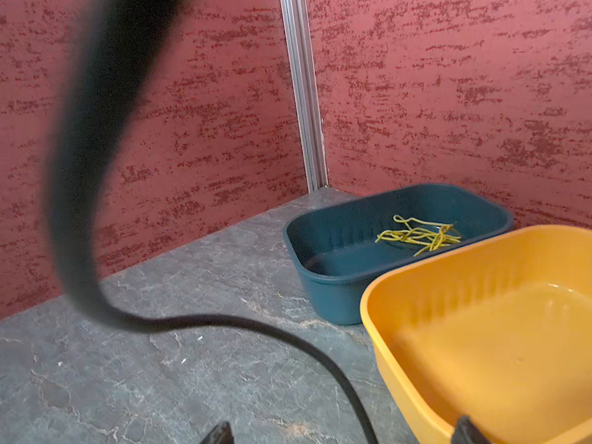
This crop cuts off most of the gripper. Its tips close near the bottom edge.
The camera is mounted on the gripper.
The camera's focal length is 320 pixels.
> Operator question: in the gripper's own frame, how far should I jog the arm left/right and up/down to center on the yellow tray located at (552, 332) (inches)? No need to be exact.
Right: 8 inches, down: 4 inches.
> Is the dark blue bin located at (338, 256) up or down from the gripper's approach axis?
Down.
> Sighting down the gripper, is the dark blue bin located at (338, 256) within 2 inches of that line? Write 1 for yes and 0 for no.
0
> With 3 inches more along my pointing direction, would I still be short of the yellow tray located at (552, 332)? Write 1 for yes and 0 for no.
1
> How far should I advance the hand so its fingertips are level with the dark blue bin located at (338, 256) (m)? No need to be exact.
0.33 metres.
